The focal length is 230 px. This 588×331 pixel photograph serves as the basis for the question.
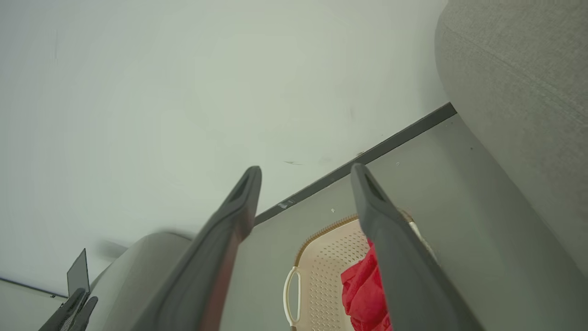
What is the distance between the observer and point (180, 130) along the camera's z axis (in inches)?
26.23

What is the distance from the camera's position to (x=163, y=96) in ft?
1.919

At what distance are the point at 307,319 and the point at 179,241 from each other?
82.6 cm

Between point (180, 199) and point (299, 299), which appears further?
point (180, 199)

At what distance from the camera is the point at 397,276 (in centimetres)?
6.5

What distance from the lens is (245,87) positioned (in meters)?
0.558

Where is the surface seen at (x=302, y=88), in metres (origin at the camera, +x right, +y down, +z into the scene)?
(0.024, -0.181, 0.556)

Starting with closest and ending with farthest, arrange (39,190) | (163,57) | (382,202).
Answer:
1. (382,202)
2. (163,57)
3. (39,190)

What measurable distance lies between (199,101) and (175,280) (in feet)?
1.987

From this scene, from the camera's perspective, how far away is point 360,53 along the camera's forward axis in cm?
49.1

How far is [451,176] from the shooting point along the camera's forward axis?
515 millimetres

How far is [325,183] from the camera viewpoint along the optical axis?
0.802 m

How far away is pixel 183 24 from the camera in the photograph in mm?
460

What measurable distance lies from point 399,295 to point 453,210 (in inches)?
20.47

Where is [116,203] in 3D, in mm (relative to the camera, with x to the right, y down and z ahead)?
(-753, 172, 955)

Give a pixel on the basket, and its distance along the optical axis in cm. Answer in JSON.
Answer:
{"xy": [321, 257], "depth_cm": 54.9}

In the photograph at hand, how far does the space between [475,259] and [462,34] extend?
380mm

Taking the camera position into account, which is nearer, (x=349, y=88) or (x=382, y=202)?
(x=382, y=202)
